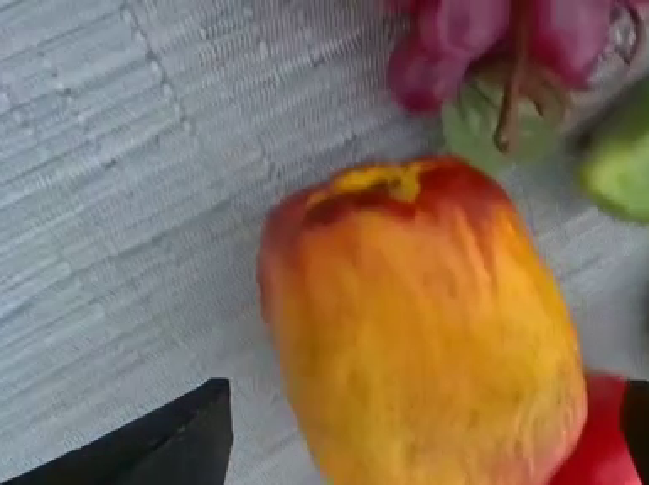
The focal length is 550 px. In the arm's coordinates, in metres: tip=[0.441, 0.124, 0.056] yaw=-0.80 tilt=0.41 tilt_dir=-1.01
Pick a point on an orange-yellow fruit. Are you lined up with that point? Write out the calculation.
Orange-yellow fruit: at (418, 337)
Spot straight below the gripper: (438, 399)
Error right in the picture ≈ -0.003 m
Error up in the picture ≈ 0.013 m
Picture right, in the arm's axes = (cos(yaw), sin(yaw)) = (cos(-0.80), sin(-0.80)) = (0.697, -0.717)
Picture up, in the arm's axes = (-sin(yaw), cos(yaw)) = (0.717, 0.697)
Move = error right · picture right + error up · picture up = -0.003 · (0.697, -0.717) + 0.013 · (0.717, 0.697) = (0.007, 0.011) m
Goal = tip + move = (0.441, 0.124) + (0.007, 0.011) = (0.448, 0.135) m
Length of the move = √(0.007² + 0.011²) = 0.013 m
Lined up (within 0.02 m)? 0.013 < 0.02, so yes
